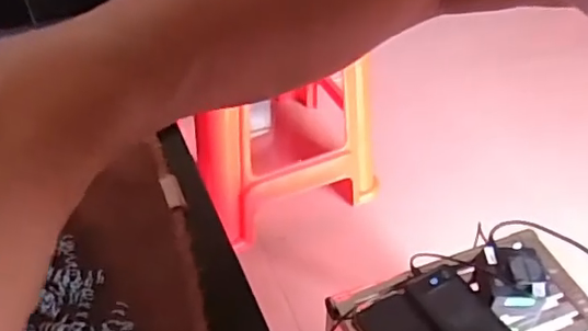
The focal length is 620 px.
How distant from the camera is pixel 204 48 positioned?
21.1 cm

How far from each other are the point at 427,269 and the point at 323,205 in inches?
18.43

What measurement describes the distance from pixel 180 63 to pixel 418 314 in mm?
613

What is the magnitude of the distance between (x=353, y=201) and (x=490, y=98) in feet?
1.158

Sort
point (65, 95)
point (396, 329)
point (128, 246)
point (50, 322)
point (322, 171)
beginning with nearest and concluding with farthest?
point (65, 95) → point (50, 322) → point (128, 246) → point (396, 329) → point (322, 171)

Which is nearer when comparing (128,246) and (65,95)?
(65,95)

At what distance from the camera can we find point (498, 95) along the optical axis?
1.078 meters

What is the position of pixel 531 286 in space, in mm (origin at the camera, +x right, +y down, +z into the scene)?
(284, 145, 720)

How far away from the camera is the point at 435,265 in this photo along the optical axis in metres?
0.809

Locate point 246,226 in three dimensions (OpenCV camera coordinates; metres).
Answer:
(-0.090, 0.120, 1.201)

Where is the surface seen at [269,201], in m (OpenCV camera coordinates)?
(-0.045, 0.071, 1.194)

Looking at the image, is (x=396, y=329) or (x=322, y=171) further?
(x=322, y=171)

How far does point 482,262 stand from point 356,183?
0.502 m

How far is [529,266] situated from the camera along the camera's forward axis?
0.739 meters

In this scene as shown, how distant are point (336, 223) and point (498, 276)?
567 millimetres

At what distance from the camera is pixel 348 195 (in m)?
1.270

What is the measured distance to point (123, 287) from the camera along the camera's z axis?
25.5 centimetres

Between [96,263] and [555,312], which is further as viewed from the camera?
[555,312]

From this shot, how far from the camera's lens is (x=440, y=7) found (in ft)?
1.020

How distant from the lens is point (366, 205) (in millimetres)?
1299

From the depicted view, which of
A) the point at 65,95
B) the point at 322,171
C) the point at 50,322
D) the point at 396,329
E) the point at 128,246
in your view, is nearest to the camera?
the point at 65,95

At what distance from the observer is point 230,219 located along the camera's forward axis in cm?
118.7

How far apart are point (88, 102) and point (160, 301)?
0.343ft
